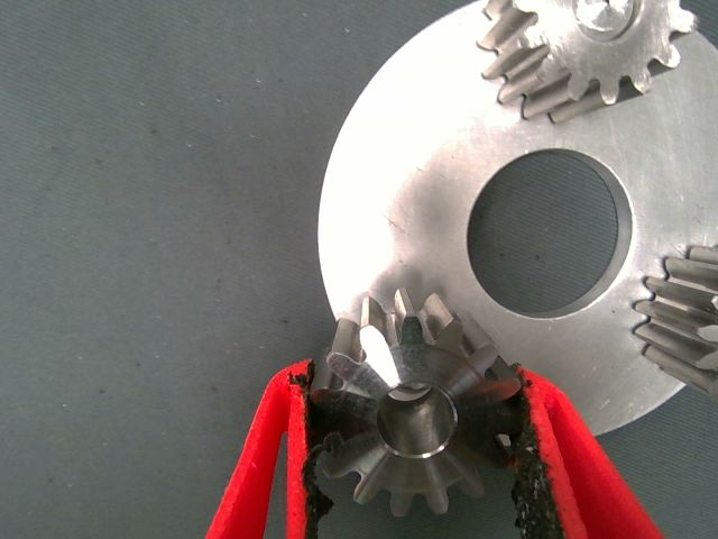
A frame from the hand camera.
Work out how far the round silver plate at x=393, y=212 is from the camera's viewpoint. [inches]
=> 5.3
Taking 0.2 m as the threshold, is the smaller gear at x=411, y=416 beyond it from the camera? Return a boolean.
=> False
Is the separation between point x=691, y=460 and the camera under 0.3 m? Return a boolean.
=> True
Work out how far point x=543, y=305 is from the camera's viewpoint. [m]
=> 0.145
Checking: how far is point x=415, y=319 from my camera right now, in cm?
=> 9.0
